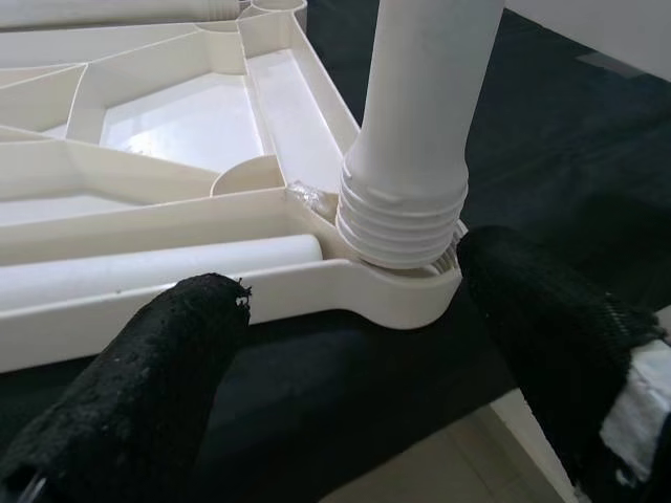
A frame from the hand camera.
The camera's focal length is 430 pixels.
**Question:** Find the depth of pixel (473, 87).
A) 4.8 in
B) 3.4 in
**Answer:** A

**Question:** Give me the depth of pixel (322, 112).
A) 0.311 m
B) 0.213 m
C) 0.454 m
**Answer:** A

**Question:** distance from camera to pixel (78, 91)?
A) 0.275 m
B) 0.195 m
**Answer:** A

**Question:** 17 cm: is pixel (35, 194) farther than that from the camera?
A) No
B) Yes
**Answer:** B

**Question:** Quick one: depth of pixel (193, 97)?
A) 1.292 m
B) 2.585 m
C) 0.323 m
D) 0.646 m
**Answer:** C

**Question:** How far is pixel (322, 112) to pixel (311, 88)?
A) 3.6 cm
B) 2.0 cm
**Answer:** A

